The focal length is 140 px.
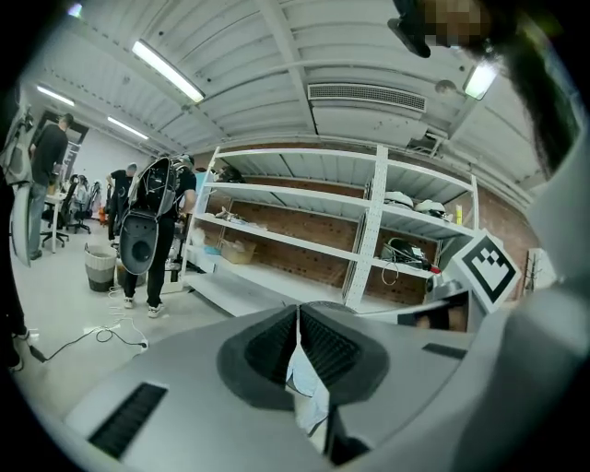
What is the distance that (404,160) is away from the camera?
144.4 cm

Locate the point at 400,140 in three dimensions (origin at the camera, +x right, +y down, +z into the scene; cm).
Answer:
(133.0, -125.2, 131.5)

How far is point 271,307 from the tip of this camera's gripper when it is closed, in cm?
167.0

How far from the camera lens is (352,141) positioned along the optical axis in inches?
61.98

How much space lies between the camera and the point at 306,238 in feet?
5.895

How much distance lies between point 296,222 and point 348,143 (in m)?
1.329

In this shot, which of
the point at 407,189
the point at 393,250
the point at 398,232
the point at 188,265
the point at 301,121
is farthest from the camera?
the point at 188,265

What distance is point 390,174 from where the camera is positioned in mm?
1110

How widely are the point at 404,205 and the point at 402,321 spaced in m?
1.204

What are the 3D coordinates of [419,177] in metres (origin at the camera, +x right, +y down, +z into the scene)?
(1.117, -0.553, 0.957)

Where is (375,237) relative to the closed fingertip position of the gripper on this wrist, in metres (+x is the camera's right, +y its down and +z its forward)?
(0.587, -0.061, 0.855)

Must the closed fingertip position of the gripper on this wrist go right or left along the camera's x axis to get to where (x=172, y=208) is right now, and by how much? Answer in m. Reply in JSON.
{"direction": "left", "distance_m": 1.101}

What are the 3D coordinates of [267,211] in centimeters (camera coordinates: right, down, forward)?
(-41.6, -39.4, 199.7)

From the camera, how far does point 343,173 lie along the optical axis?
144.8cm

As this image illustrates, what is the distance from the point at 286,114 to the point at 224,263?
2.369 meters

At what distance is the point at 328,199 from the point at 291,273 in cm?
104.8

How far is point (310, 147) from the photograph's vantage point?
1.932 m

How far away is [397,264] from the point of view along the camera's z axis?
2.963 ft

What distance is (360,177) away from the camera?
4.586 feet

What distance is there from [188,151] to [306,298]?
460.1cm

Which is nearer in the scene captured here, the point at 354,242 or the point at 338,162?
the point at 338,162

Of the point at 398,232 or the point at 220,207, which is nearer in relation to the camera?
the point at 398,232

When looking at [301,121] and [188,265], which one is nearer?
[301,121]

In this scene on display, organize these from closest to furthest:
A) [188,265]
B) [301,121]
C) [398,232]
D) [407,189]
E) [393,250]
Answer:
[393,250]
[407,189]
[398,232]
[301,121]
[188,265]

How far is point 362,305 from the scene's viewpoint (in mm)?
1134

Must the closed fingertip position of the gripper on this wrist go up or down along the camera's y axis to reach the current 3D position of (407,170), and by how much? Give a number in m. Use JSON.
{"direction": "up", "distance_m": 0.646}

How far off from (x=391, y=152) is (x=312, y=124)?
1.158 meters
